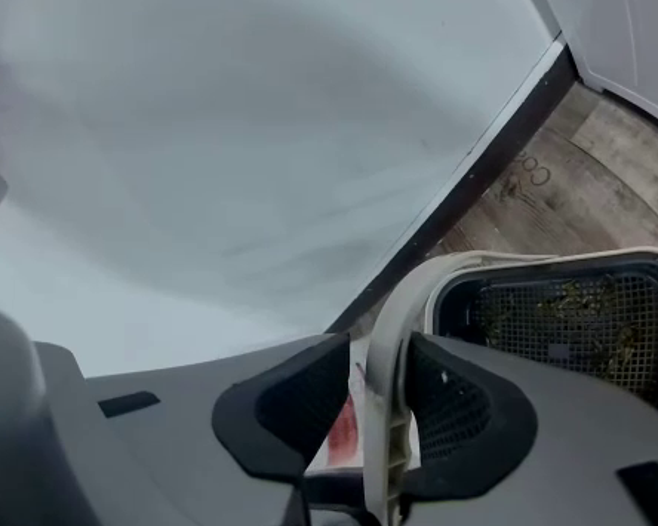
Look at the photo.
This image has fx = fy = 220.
Is it more than 0.7m from the camera to the spot at pixel (520, 218)?
Options: No | Yes
=> No
The spot at pixel (180, 132) is how far from the camera?
Options: 0.90m | 0.19m | 0.42m
=> 0.19m
Determine the distance from the spot at pixel (400, 110) to the spot at pixel (372, 211).
Options: 0.31m | 0.16m
=> 0.16m
